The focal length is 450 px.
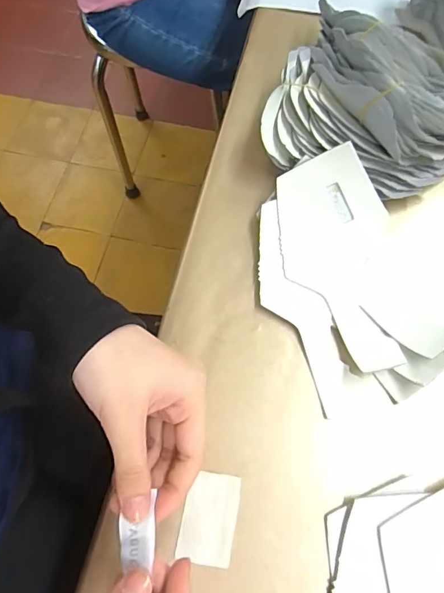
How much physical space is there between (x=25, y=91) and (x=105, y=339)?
4.543ft

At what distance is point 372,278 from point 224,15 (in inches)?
19.60

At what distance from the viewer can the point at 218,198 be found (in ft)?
1.349

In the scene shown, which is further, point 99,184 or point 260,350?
point 99,184

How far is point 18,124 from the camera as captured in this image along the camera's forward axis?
1.284m

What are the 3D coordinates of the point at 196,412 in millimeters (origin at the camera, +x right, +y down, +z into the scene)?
(-14, 65, 265)

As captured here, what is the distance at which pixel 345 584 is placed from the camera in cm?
30.7

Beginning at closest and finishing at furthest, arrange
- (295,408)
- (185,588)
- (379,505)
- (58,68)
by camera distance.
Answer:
(185,588), (379,505), (295,408), (58,68)

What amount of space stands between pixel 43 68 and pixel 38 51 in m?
0.063

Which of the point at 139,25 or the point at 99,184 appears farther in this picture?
the point at 99,184

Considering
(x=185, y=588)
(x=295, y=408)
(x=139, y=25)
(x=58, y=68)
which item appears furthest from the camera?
(x=58, y=68)

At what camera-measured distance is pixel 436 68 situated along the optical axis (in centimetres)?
37.0

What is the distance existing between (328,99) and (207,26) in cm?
36.6

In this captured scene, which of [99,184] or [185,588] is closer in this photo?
[185,588]

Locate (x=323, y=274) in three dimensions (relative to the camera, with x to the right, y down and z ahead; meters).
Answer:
(0.083, -0.019, 0.366)

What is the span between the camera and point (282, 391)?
35.1 centimetres

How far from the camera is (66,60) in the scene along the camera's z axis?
1.340 meters

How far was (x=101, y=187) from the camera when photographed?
120.9 cm

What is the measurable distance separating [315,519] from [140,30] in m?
0.672

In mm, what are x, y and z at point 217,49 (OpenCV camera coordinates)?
(-7, -372, 642)

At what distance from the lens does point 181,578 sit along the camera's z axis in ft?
0.820

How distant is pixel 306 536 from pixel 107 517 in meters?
0.143

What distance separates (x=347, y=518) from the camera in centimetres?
31.8
